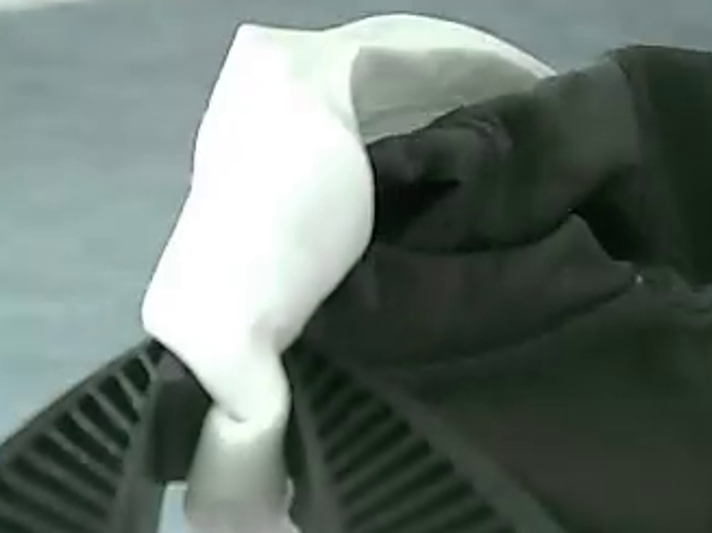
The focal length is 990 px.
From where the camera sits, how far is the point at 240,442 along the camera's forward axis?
4.75 inches

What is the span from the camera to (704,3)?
383 mm

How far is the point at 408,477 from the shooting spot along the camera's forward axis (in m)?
0.103

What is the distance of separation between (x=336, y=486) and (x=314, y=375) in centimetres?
2.2

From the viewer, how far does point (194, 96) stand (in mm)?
452

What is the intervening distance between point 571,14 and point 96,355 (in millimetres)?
244

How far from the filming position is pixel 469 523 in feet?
0.317

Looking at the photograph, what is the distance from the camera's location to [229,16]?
460 mm

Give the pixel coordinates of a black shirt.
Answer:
[619, 270]

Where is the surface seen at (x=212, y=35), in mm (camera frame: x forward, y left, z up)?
(460, 68, 110)

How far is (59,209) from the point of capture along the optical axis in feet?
1.499

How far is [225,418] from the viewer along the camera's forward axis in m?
0.122

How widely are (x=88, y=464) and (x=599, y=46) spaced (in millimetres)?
330

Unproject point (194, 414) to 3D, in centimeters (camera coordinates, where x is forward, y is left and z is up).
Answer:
(12.1, 2.0, -1.8)
